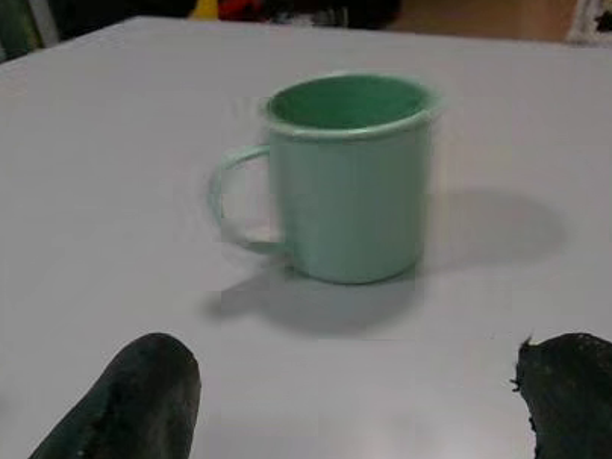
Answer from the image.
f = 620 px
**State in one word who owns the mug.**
Unknown

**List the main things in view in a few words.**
Mug, white table, two dark gripper fingers

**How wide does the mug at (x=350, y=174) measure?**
98 mm

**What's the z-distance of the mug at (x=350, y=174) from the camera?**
264 mm

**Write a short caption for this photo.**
Green mug on a white table

